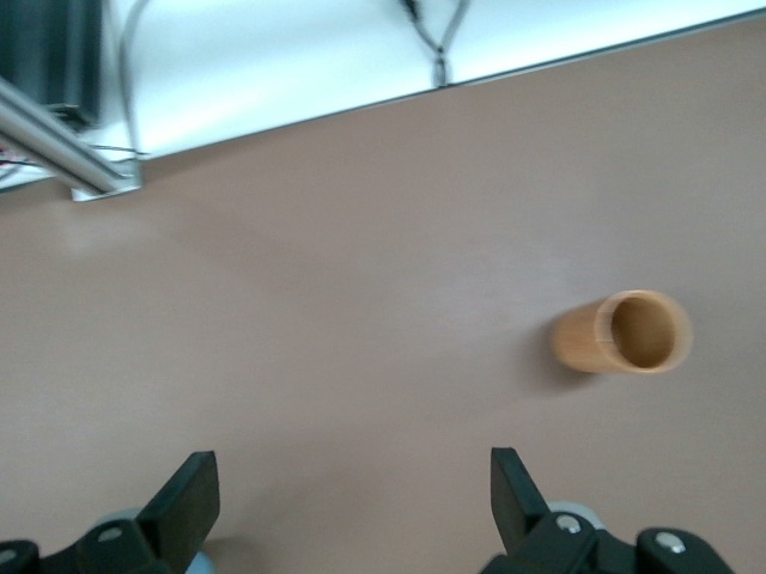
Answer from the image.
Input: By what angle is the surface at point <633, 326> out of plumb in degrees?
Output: 6 deg
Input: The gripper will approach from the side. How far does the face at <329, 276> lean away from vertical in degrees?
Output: 90 deg
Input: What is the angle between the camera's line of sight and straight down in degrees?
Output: 8 deg
